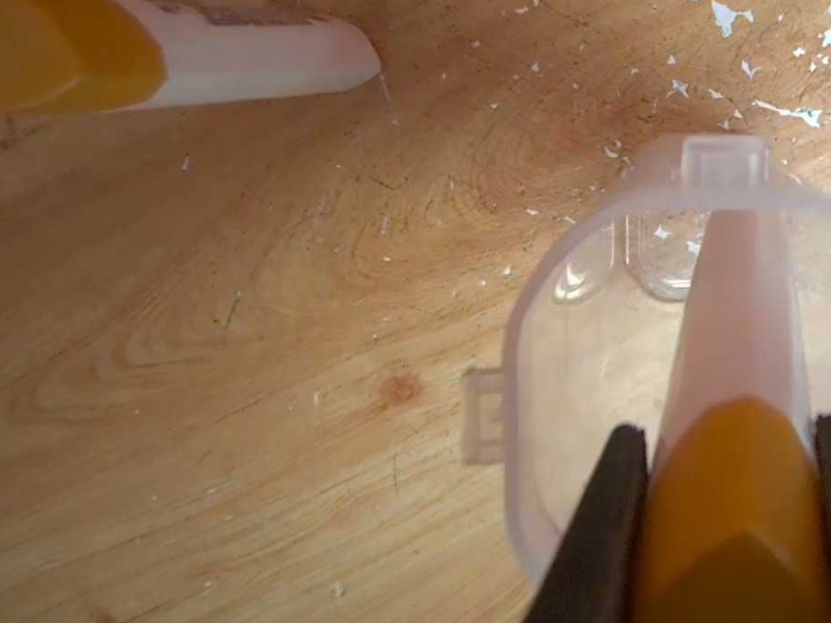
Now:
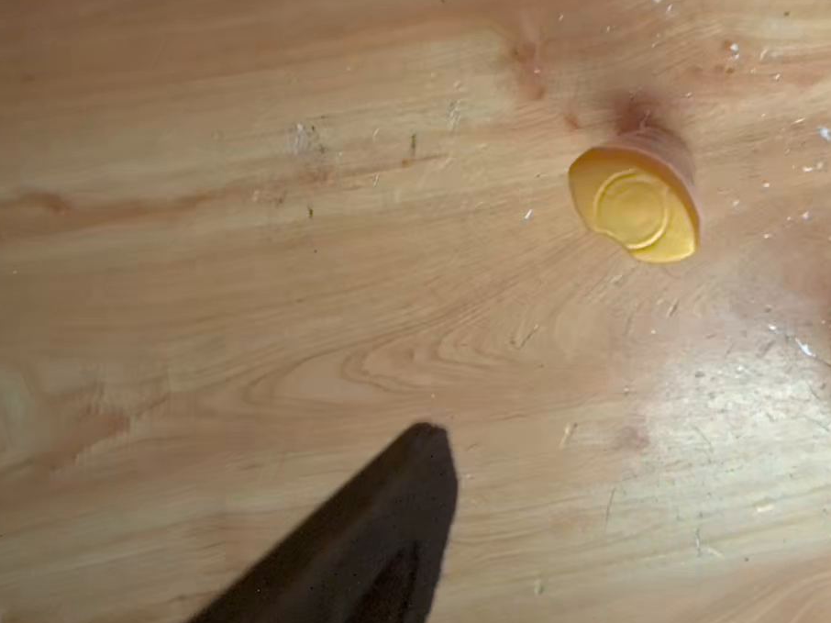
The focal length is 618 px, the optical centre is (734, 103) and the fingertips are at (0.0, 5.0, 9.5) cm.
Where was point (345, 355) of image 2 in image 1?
[9, 396]
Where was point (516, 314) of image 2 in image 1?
[209, 286]
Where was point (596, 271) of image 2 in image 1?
[293, 207]
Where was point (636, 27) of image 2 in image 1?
out of view
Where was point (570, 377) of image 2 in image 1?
[300, 341]
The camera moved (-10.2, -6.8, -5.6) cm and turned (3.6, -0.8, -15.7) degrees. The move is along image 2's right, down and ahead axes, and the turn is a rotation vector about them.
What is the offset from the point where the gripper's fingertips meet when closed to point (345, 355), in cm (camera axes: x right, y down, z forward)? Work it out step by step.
Same point in image 1: (9, 396)
Lens distortion: small
With the camera's turn undone = (9, 396) rotated by (-3.6, 0.8, 15.7) degrees = (-43, 229)
Shift in x = -43 - 345 = -388 px
Pixels from centre = -43 - 734 = -777 px
Depth = (focal length × move right - pixels from centre × move ahead) / shift = (618 × (-10.2) - (-777) × (-5.6)) / (-388) = (-6303.6 - 4351.2) / (-388) = -10654.8 / (-388) = 27.5 cm
Right of the camera ≈ -17.4 cm
Down from the camera ≈ 10.6 cm
From the fingertips = (right, down, depth) - fingertips = (-17.4, 10.6, 27.5) - (0.0, 5.0, 9.5) = (-17.4, 5.6, 18.0) cm
Between the fingers? no
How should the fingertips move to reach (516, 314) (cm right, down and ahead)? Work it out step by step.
Same point in image 1: (209, 286)
Lens distortion: small
With the camera's turn undone = (209, 286) rotated by (-3.6, 0.8, 15.7) degrees = (182, 177)
Shift in x = 182 - 516 = -334 px
Pixels from centre = 182 - 734 = -552 px
Depth = (focal length × move right - pixels from centre × move ahead) / shift = (618 × (-10.2) - (-552) × (-5.6)) / (-334) = (-6303.6 - 3091.2) / (-334) = -9394.8 / (-334) = 28.1 cm
Right of the camera ≈ -9.9 cm
Down from the camera ≈ 9.0 cm
From the fingertips = (right, down, depth) - fingertips = (-9.9, 9.0, 28.1) - (0.0, 5.0, 9.5) = (-9.9, 4.0, 18.6) cm
Between the fingers? no
